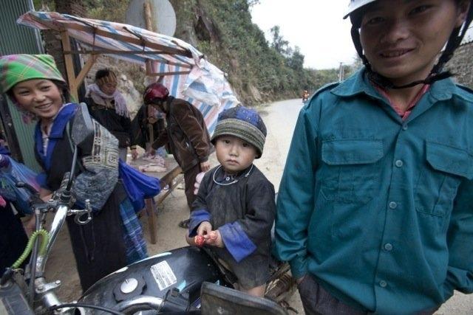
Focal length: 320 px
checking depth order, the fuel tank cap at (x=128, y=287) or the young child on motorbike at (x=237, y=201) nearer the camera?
the fuel tank cap
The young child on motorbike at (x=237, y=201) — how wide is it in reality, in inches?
9.5 in
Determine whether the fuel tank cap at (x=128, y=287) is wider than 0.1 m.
no
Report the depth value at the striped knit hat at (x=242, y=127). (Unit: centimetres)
94.0 cm
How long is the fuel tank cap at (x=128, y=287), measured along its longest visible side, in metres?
0.088 m
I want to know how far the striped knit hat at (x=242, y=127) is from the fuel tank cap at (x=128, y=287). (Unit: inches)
21.0 in
